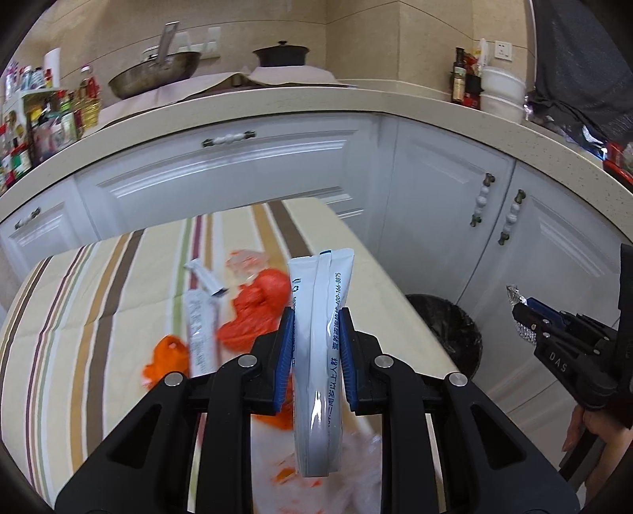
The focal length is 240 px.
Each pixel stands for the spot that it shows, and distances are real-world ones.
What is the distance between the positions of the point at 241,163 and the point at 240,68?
25.40 inches

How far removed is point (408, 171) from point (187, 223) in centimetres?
54.5

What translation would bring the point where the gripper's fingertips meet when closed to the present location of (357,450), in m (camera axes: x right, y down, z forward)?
(0.031, 0.114, 0.010)

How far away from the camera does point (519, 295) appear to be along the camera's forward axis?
0.181 m

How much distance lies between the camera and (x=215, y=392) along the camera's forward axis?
61 millimetres

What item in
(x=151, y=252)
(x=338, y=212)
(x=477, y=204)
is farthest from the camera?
(x=338, y=212)

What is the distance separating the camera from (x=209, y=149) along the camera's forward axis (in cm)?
46.5

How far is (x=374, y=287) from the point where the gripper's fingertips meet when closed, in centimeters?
17.0

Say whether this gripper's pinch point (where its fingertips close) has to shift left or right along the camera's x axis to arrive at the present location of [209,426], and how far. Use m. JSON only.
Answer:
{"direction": "left", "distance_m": 0.028}

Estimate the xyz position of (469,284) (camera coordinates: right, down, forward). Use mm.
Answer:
(363, 68, 502)

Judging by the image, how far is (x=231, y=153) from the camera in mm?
495

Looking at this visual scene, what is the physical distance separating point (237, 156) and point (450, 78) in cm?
85.4

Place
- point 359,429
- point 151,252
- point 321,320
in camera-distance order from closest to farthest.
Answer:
1. point 321,320
2. point 359,429
3. point 151,252

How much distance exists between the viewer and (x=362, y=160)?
0.666 metres

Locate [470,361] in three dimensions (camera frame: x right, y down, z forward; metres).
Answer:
(0.351, 0.243, 0.443)

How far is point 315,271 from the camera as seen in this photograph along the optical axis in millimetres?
135

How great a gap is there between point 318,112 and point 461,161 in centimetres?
34.9

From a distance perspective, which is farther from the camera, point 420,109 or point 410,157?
point 410,157

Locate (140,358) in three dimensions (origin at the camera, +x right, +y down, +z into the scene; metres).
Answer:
(-0.191, 0.111, 0.194)

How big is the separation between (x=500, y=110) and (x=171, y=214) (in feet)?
3.398

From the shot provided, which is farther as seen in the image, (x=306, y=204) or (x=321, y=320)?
(x=306, y=204)

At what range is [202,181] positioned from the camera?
499 mm

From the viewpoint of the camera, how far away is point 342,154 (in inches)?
24.61

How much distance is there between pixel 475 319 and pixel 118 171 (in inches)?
35.58

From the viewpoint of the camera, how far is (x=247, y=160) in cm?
52.3

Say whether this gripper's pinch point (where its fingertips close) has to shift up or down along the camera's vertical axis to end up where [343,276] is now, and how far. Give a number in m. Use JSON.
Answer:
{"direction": "up", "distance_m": 0.024}
